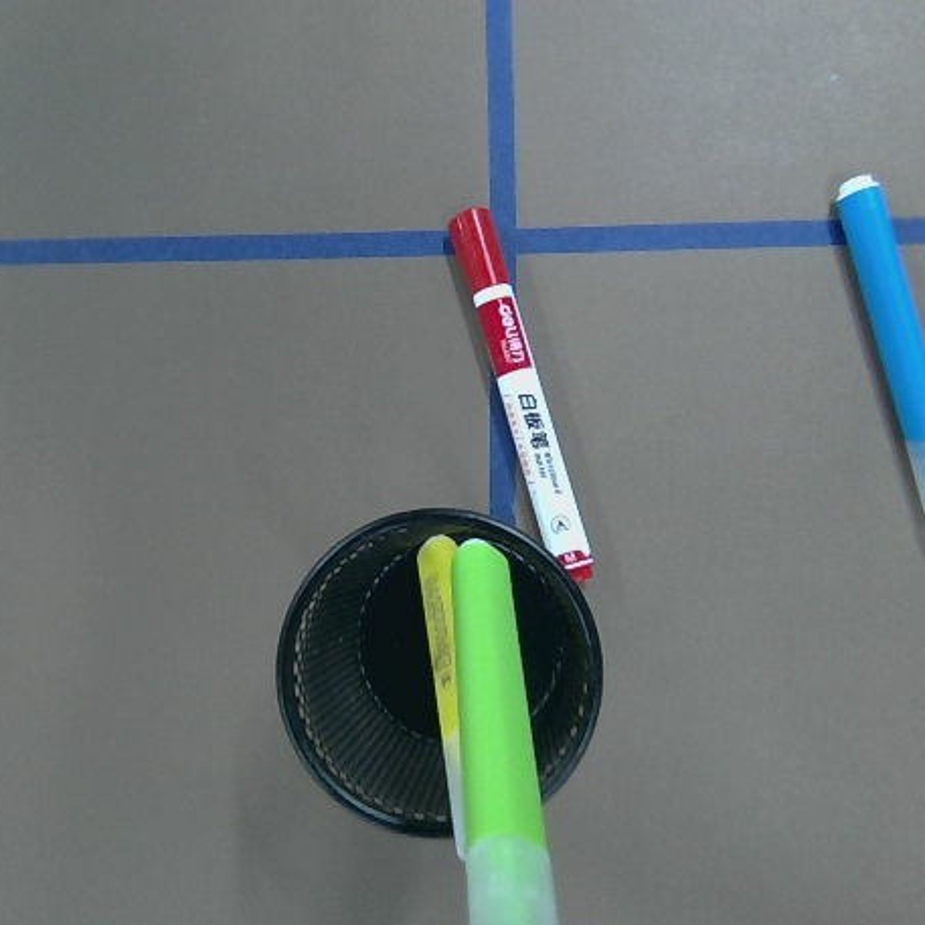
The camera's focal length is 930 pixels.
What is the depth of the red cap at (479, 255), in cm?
37.4
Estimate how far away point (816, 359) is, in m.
0.371
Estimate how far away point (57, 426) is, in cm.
39.4
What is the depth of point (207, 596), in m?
0.384
